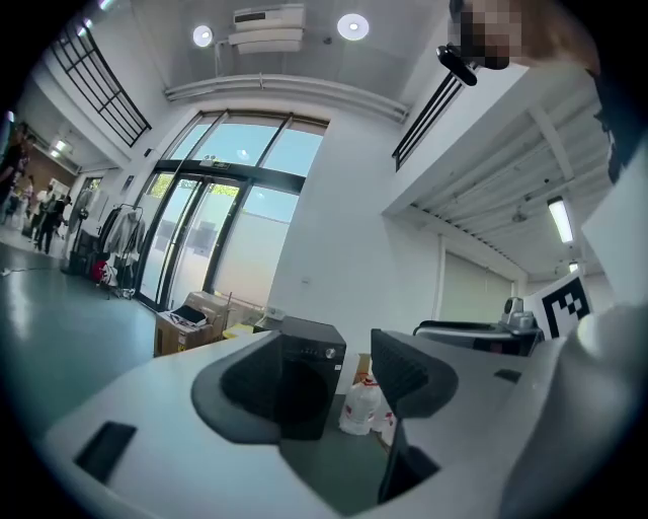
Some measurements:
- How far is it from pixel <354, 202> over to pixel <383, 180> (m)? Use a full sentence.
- Pixel <354, 202> and pixel <383, 180> are 0.7 m apart.
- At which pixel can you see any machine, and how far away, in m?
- <312, 350>, 0.8 m
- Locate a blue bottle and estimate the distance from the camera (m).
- This image doesn't seem to have a blue bottle in it.
